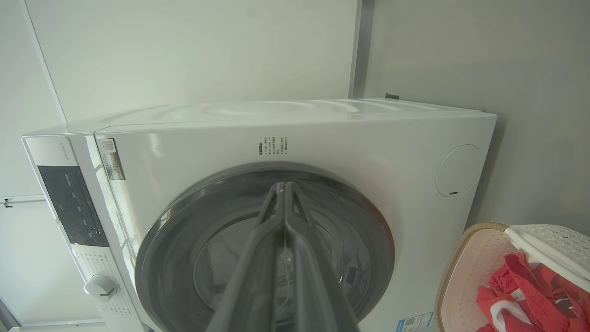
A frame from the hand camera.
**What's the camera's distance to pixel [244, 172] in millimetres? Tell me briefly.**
About 363 millimeters.

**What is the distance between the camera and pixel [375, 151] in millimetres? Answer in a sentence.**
That's 409 millimeters.

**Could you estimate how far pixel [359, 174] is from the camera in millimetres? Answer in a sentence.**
I'd estimate 419 millimeters.

